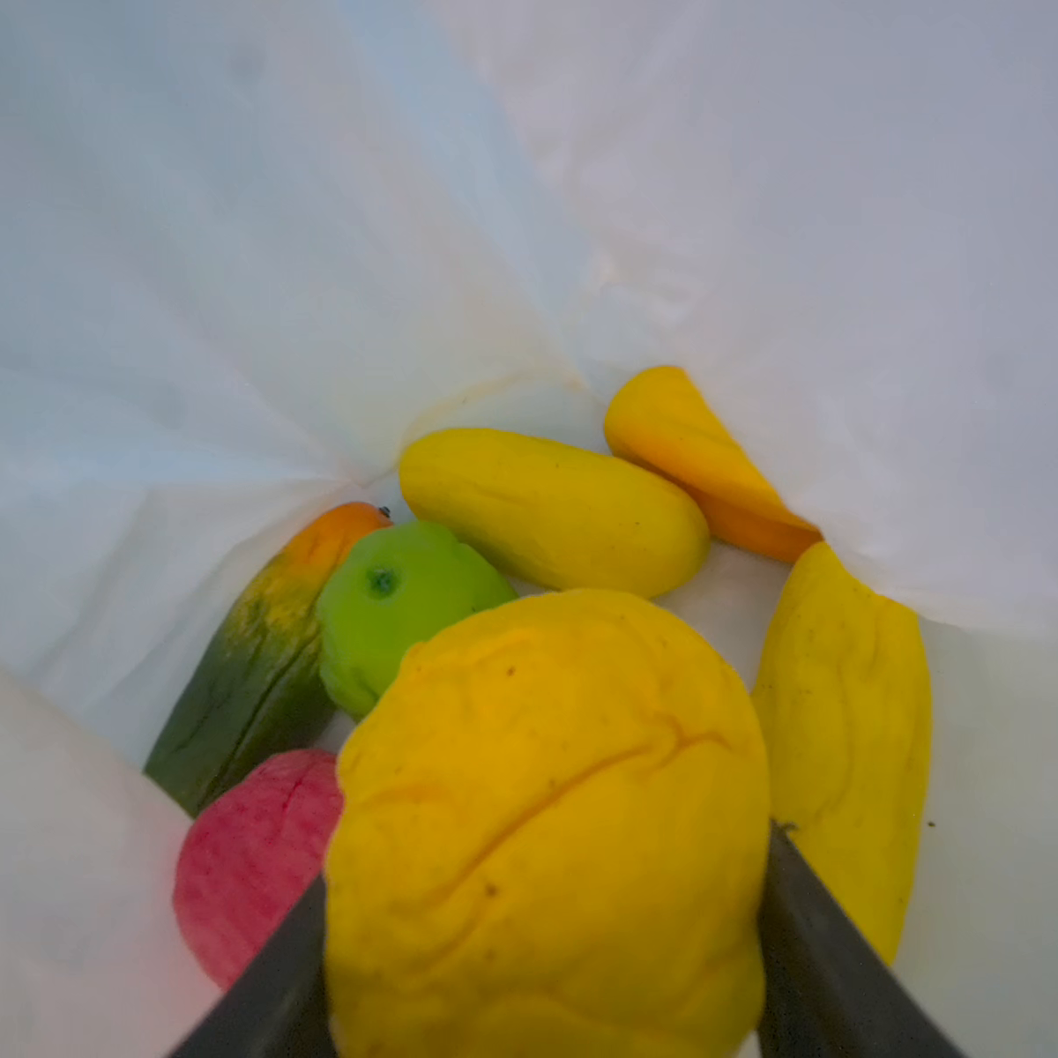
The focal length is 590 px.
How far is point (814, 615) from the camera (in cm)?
18.0
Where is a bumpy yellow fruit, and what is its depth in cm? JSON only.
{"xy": [544, 872], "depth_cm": 6.7}
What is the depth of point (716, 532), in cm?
23.6
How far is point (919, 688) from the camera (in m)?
0.171
